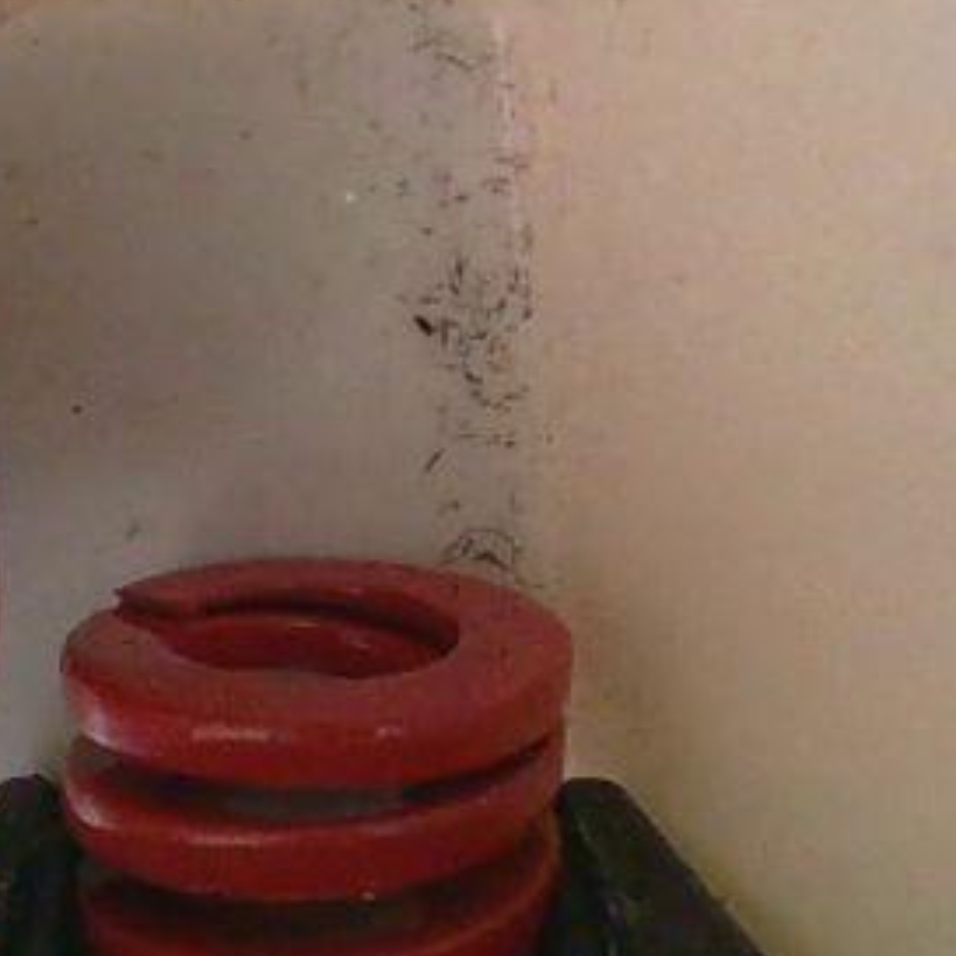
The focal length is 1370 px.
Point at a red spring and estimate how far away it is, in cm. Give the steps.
Location: (316, 751)
Edges: (92, 882), (551, 882)
Apparent size = 551 − 92 = 459 px
Real size ≈ 2.6 cm
Distance from the camera = focal length × real size ÷ apparent size = 1370 × 2.6 ÷ 459 = 7.8 cm
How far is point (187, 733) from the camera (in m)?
0.073
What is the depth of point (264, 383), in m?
0.097
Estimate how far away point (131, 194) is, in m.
0.092
